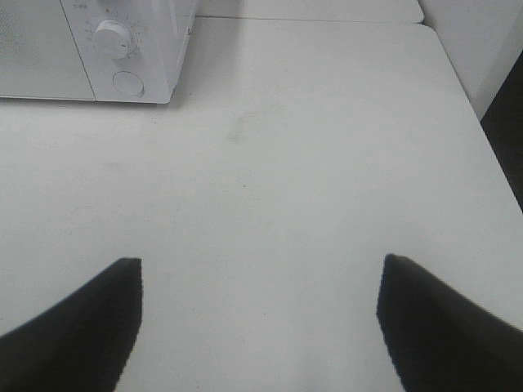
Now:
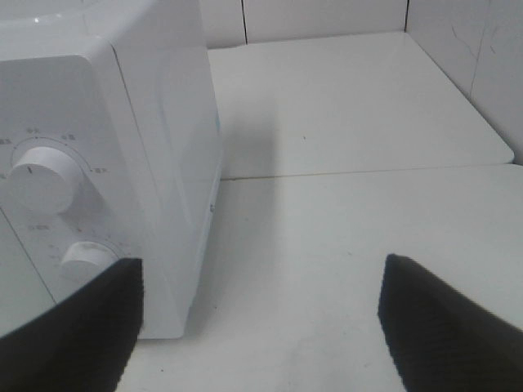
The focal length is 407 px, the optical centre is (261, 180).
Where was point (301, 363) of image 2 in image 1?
[245, 124]
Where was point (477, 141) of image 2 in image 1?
[399, 6]
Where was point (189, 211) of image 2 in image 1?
[174, 22]
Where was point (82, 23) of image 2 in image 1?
out of view
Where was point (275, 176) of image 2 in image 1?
[239, 18]
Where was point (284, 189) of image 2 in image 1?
[246, 26]
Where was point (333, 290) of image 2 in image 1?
[271, 91]
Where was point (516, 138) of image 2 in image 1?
[426, 4]
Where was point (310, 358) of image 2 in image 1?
[250, 122]
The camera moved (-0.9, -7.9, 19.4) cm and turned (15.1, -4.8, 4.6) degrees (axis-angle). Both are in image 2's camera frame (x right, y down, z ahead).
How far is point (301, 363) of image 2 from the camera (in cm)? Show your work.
Match in image 1: (245, 124)
Lens distortion: small
With the camera's turn undone = (245, 124) rotated by (-15.1, 4.8, -4.6) degrees = (279, 232)
Parallax in y = 232 - 363 = -131 px
Pixels from centre = 232 - 180 = 52 px
Depth = (focal length × move down - pixels from centre × move ahead) / parallax = (407 × (-7.9) - 52 × 19.4) / (-131) = (-3215.3 - 1008.8) / (-131) = -4224.1 / (-131) = 32.2 cm
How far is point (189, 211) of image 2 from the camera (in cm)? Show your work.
Match in image 1: (174, 22)
Lens distortion: small
With the camera's turn undone = (174, 22) rotated by (-15.1, 4.8, -4.6) degrees = (206, 143)
Parallax in y = 143 - 211 = -68 px
Pixels from centre = 143 - 180 = -37 px
Depth = (focal length × move down - pixels from centre × move ahead) / parallax = (407 × (-7.9) - (-37) × 19.4) / (-68) = (-3215.3 - (-717.8)) / (-68) = -2497.5 / (-68) = 36.7 cm
